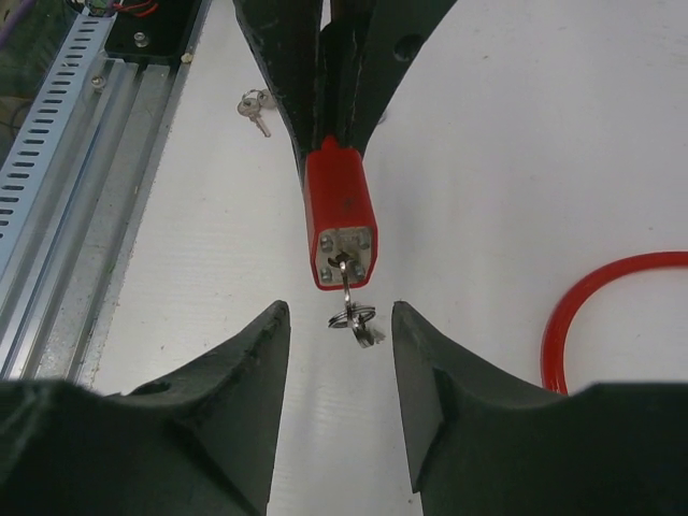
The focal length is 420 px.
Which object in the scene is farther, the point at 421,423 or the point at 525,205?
the point at 525,205

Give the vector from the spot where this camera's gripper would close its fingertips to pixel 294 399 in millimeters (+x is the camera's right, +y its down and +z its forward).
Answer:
(-32, 73, 123)

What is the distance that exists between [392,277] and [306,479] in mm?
144

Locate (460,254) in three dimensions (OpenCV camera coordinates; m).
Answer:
(0.086, -0.005, 0.314)

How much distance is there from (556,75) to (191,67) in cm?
33.7

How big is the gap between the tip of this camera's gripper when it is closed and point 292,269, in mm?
163

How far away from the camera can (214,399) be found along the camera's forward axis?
0.215 feet

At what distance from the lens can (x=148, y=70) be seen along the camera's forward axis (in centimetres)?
38.3

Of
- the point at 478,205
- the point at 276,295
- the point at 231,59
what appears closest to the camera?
the point at 276,295

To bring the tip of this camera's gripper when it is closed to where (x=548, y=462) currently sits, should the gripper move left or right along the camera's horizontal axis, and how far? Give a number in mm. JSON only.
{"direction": "right", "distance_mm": 23}

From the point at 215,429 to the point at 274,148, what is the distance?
1.022 feet

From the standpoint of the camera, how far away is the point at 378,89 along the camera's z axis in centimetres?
11.9

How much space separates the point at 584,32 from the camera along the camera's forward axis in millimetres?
406

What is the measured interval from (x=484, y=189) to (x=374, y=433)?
204 millimetres

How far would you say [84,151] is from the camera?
0.347m

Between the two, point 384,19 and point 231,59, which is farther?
point 231,59

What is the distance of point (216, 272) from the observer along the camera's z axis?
1.002ft

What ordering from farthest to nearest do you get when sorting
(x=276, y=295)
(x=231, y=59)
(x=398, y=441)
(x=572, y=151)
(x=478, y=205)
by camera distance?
(x=231, y=59)
(x=572, y=151)
(x=478, y=205)
(x=276, y=295)
(x=398, y=441)

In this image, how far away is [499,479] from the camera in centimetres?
5.6

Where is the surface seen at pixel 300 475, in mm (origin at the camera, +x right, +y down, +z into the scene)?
(-28, 132, 256)

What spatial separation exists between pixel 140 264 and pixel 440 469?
288mm

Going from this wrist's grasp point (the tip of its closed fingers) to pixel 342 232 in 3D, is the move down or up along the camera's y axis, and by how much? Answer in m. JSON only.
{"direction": "up", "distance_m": 0.025}

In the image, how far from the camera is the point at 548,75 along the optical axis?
1.260ft

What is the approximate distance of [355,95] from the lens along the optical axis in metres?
0.119

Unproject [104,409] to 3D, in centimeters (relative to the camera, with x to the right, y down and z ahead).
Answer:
(-2.3, 1.4, 3.9)

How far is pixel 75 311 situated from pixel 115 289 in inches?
1.19

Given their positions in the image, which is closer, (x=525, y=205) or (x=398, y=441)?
(x=398, y=441)
